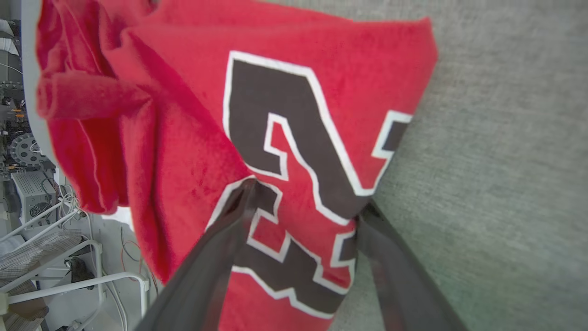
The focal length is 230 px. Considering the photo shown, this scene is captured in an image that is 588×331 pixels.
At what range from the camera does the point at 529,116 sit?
0.199ft

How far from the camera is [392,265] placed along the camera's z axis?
2.65 inches

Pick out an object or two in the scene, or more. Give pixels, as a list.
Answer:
- garment [183,115]

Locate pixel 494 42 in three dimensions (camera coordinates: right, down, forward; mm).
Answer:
(58, -35, 62)

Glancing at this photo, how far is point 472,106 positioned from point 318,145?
4.8cm

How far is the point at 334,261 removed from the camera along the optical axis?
0.291 feet

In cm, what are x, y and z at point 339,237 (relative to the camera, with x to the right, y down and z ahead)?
(1.8, 2.7, 8.4)

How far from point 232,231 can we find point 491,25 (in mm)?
101

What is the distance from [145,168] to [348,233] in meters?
0.12

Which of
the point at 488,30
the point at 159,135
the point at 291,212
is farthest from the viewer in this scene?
the point at 159,135

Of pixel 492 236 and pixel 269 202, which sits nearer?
pixel 492 236

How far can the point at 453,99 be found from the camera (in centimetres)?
6.9

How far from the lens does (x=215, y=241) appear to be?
7.3 cm

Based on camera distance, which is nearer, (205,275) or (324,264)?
(205,275)

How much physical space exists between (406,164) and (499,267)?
0.04 m

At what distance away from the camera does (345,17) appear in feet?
0.26

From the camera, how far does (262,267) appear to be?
0.10 meters

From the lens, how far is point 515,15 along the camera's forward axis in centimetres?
5.8
